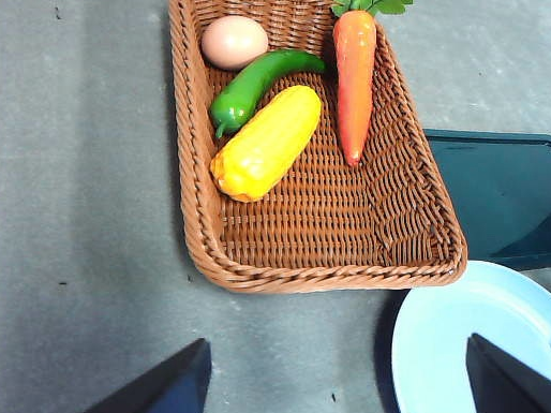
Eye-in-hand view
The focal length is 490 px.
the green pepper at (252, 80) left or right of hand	Left
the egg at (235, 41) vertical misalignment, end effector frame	Up 7.8 cm
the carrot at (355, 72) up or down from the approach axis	Up
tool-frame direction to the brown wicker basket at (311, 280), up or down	Down
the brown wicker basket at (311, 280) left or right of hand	Left
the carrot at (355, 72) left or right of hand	Right
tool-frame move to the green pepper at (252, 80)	Left 7.2 cm; up 4.8 cm; forward 30.6 cm
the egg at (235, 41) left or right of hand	Left
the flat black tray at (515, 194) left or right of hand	Right
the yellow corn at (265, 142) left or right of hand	Left
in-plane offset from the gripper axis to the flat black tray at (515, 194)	Right 18.1 cm; down 7.0 cm
